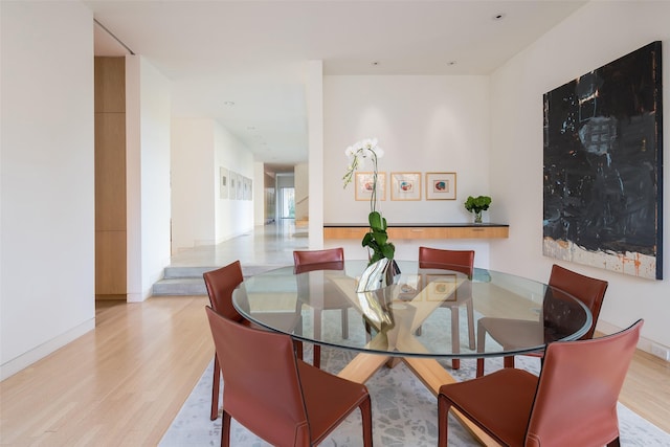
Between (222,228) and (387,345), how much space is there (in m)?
7.72

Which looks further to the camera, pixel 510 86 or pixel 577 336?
pixel 510 86

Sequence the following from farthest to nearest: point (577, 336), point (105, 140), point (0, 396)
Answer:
point (105, 140) > point (0, 396) > point (577, 336)

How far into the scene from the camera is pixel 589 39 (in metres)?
3.26

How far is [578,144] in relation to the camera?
3338mm

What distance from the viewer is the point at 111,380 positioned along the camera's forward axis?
2.40 metres

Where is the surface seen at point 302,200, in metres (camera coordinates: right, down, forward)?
(-1.49, -1.04, 15.59)

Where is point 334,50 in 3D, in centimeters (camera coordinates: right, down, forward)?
(-1, -209, 419)

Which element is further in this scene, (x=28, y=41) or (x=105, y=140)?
(x=105, y=140)

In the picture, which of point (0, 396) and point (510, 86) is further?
point (510, 86)

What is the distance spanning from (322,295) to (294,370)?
1.01 m

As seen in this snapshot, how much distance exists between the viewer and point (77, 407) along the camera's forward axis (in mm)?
2062

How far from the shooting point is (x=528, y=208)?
4.27 metres

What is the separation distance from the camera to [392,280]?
228cm

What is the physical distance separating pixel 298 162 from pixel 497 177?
11.2 meters

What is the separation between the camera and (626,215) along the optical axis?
9.23ft

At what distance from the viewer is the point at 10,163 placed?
247cm

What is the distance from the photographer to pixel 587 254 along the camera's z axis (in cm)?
326

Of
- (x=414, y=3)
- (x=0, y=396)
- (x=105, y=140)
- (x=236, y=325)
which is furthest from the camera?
(x=105, y=140)

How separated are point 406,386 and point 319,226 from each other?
2593 mm

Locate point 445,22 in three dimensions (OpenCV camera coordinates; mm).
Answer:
(1149, -2091, 3600)

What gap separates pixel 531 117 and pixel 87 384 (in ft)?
16.4

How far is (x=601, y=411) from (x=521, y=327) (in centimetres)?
42
